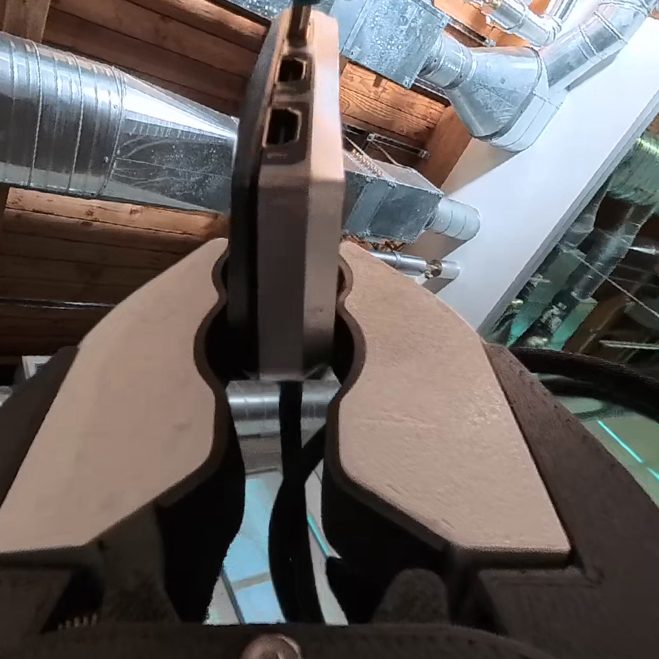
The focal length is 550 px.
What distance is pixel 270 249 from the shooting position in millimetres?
88

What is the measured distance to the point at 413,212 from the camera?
274.6cm

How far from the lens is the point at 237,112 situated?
263.6 cm

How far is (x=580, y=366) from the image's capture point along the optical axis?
5.35 inches

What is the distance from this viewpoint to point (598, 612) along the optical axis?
63mm

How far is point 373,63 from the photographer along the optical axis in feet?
6.979

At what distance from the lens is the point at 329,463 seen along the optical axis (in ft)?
0.247
